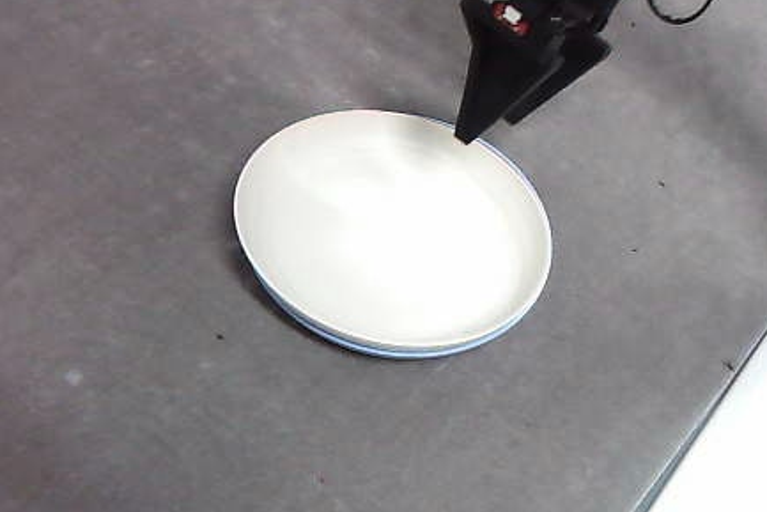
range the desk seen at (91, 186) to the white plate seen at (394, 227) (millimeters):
193
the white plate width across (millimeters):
200
